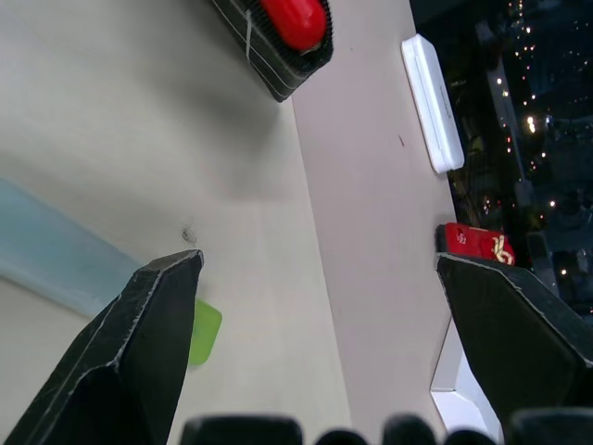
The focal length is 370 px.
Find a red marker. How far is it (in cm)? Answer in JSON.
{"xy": [299, 20], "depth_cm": 15.0}
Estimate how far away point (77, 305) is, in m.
0.13
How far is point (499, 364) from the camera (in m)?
0.07
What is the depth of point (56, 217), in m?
0.12
